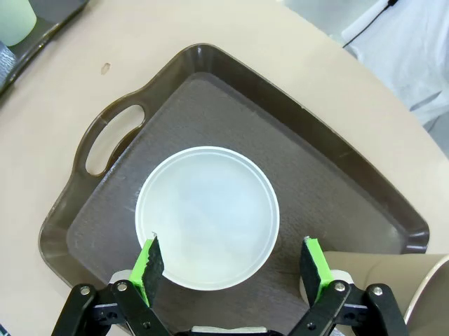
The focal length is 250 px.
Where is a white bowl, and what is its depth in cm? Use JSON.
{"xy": [207, 213], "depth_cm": 23.3}
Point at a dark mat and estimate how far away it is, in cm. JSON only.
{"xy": [211, 113], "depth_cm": 26.4}
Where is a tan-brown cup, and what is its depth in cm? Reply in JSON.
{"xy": [414, 295], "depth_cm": 9.6}
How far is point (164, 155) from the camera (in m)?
0.251
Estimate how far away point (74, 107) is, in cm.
24.8
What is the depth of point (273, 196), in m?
0.204
